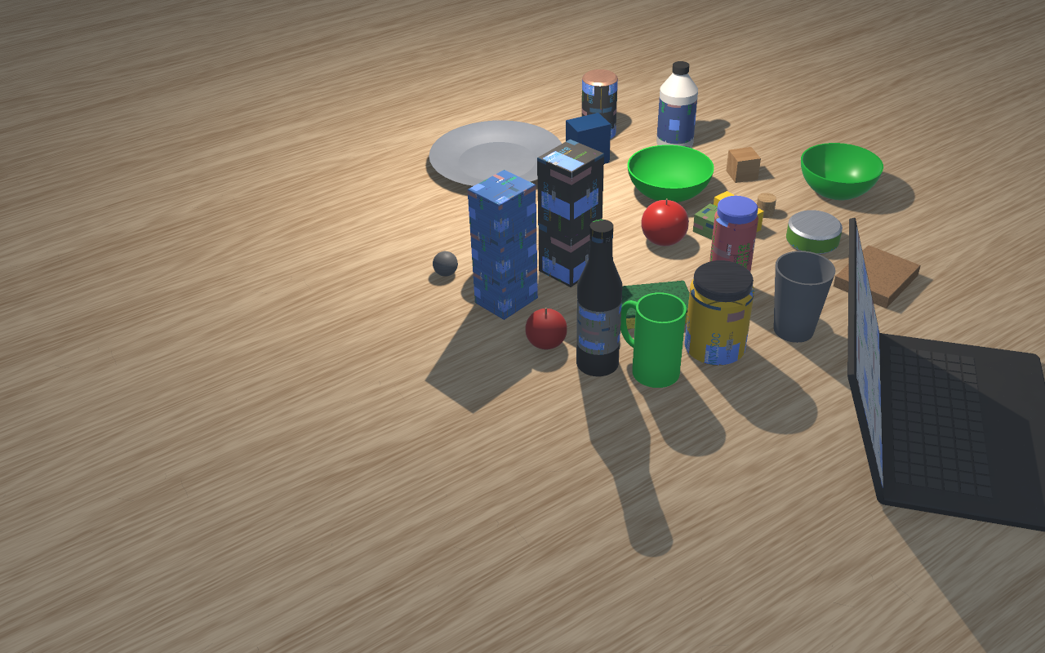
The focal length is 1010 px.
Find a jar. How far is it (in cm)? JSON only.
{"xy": [719, 313], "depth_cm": 135.8}
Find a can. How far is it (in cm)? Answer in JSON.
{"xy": [814, 232], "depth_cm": 161.4}
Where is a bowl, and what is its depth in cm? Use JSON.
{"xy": [840, 169], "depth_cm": 179.9}
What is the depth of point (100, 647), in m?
1.091
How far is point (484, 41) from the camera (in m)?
2.309
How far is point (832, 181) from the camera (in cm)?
169.2
